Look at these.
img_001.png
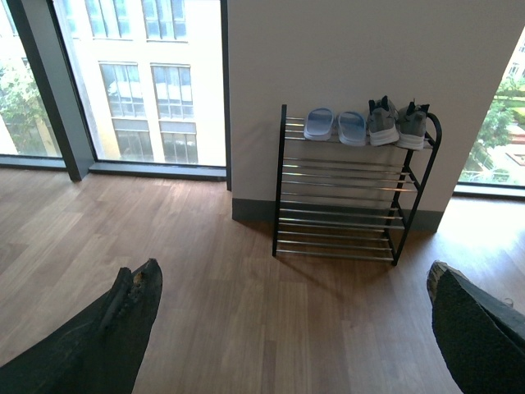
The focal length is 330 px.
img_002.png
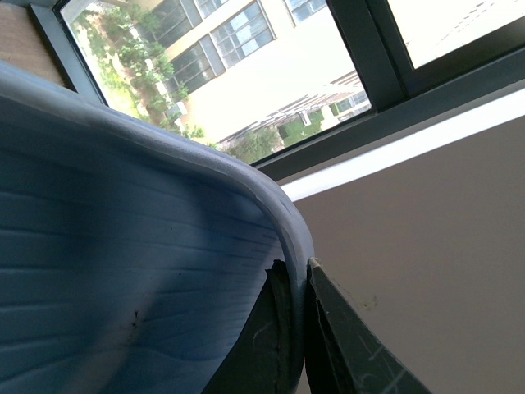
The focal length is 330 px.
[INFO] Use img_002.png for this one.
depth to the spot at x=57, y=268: 0.11 m.
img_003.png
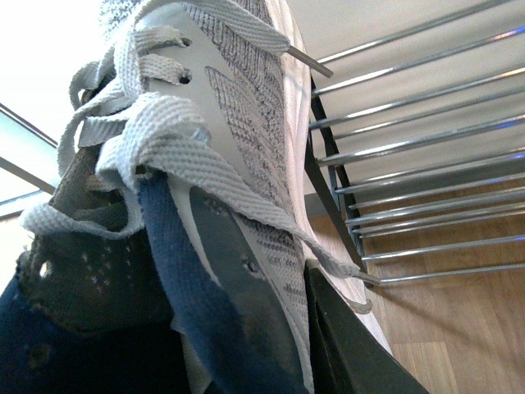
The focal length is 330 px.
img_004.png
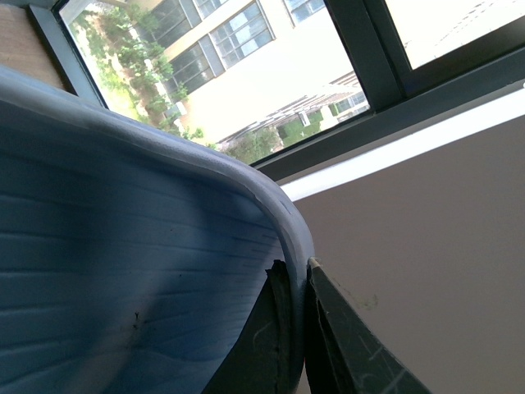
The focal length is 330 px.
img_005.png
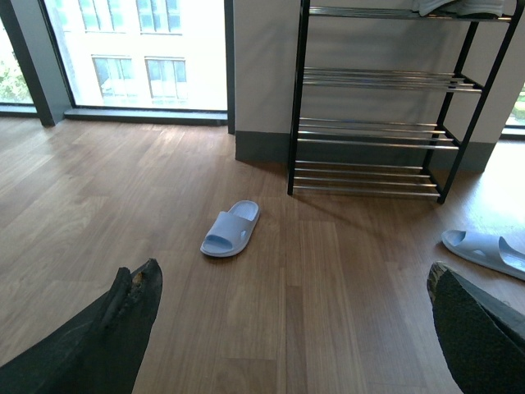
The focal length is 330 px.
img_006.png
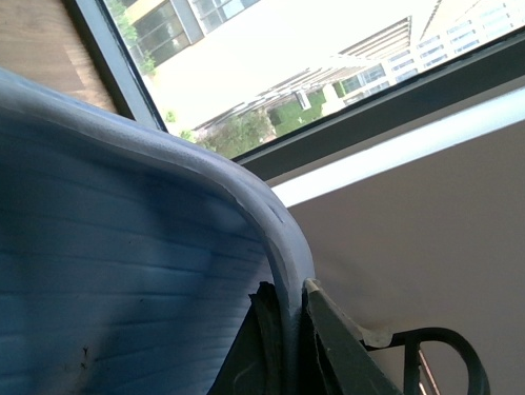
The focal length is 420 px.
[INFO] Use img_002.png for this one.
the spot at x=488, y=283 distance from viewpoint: 0.44 m.
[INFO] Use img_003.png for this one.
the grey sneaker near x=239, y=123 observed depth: 0.08 m.
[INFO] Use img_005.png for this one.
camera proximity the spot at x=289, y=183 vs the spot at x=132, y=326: The spot at x=132, y=326.
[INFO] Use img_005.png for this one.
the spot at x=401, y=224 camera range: 0.97 m.
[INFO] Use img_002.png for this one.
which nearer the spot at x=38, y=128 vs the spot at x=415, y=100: The spot at x=38, y=128.
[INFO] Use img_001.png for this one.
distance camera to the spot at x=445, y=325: 0.09 m.
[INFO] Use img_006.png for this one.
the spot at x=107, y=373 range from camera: 0.14 m.
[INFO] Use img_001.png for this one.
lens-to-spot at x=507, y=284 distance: 1.19 m.
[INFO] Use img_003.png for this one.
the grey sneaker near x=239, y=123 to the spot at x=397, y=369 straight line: 0.06 m.
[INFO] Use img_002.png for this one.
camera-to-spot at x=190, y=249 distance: 0.13 m.
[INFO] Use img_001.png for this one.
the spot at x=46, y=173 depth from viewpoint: 1.81 m.
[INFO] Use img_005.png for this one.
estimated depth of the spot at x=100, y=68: 1.73 m.
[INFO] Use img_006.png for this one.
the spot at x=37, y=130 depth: 0.08 m.
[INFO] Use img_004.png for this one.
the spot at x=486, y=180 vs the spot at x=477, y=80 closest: The spot at x=486, y=180.
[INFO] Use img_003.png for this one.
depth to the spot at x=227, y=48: 0.09 m.
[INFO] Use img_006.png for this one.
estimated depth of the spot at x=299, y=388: 0.08 m.
